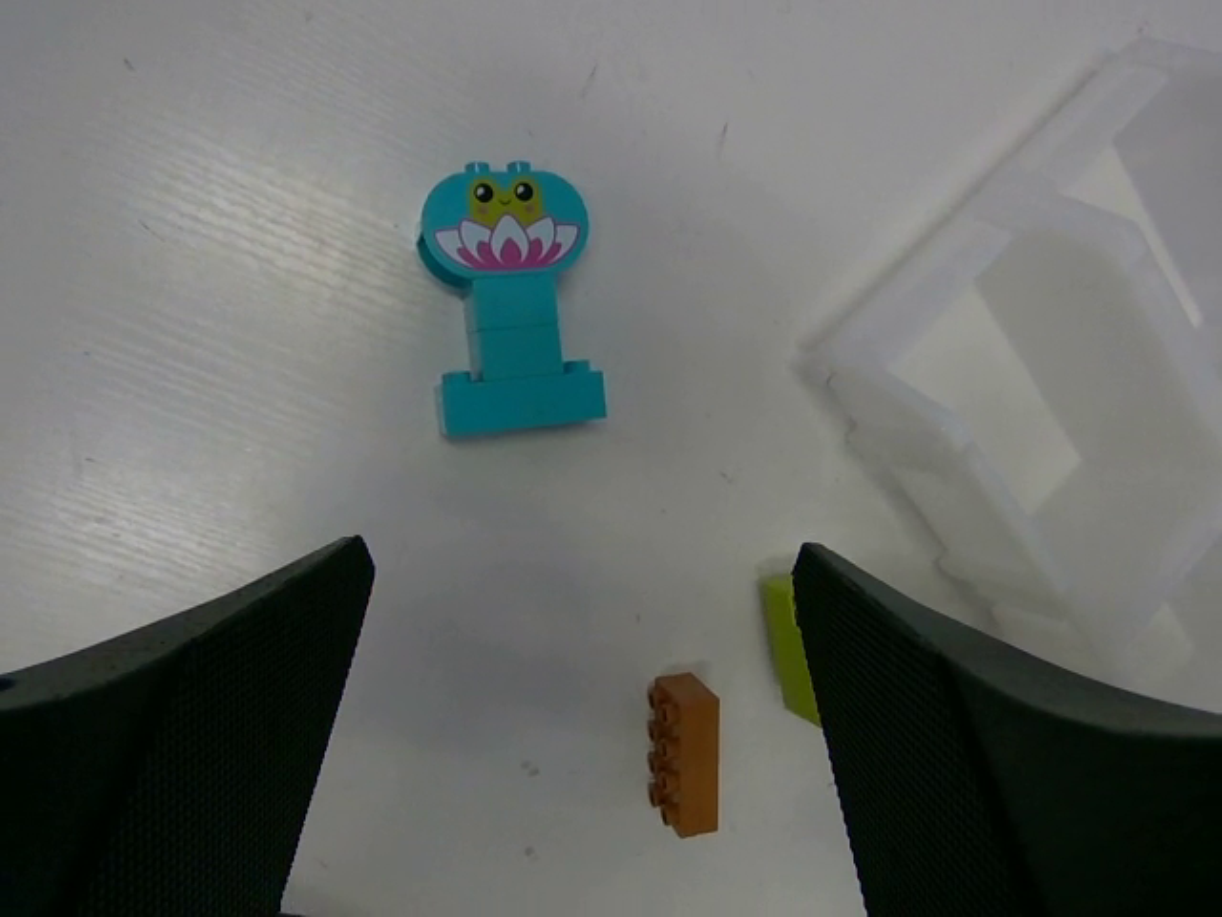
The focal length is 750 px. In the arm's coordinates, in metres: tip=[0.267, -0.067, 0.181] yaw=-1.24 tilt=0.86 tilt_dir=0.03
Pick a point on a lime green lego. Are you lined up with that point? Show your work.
Lime green lego: pixel (774, 587)
Going straight down, the gripper lands at: (465, 476)
Offset right in the image ~ 0.146 m
Offset up in the image ~ -0.055 m
Image right, in the arm's axes = (cos(yaw), sin(yaw)) = (cos(-1.24), sin(-1.24)) = (0.325, -0.946)
Image up, in the arm's axes = (-sin(yaw), cos(yaw)) = (0.946, 0.325)
Move = offset right * image right + offset up * image up = 0.146 * (0.325, -0.946) + (-0.055) * (0.946, 0.325) = (-0.005, -0.156) m
Target = tip + move = (0.267, -0.067) + (-0.005, -0.156) = (0.262, -0.223) m
Distance to move = sqrt((-0.005)**2 + (-0.156)**2) = 0.156 m
Lined up (within 0.02 m)? 0.156 >= 0.02, so no
